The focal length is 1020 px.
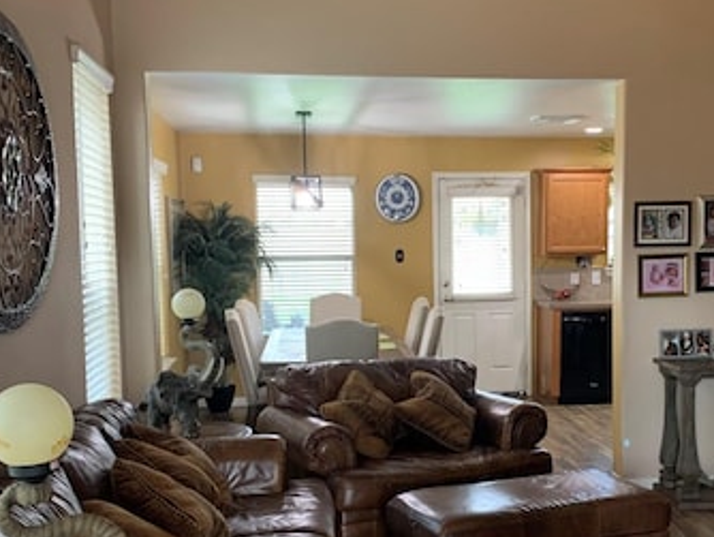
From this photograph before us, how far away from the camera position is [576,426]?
812 cm

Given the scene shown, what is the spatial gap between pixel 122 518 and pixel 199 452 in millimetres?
1202

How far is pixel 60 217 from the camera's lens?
162 inches

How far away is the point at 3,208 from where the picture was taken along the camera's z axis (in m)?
3.27

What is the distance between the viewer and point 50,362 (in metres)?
3.87

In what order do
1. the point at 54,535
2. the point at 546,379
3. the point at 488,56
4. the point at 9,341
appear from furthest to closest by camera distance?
the point at 546,379 → the point at 488,56 → the point at 9,341 → the point at 54,535

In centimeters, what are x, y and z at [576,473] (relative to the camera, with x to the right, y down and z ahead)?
(98, 92, 447)

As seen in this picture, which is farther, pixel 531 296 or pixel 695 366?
pixel 531 296

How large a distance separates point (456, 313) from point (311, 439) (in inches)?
188

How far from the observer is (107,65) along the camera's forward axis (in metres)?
5.44

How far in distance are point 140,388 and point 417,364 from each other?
1.53 m

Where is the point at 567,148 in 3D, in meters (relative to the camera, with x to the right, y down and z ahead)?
(1.98, -1.13, 9.54)

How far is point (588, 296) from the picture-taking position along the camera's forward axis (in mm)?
9639

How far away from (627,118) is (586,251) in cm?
383

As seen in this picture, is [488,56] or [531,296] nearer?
[488,56]

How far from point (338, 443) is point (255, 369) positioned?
7.10 ft

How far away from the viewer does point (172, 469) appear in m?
3.63

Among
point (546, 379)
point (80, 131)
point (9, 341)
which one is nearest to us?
point (9, 341)

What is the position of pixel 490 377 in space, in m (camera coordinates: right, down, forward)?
(1.27, 1.03, 9.56)

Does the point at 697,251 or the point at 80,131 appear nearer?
the point at 80,131

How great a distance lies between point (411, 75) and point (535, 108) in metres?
1.63

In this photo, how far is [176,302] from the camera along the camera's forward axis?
15.3 feet

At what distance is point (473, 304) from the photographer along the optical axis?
9.53 metres
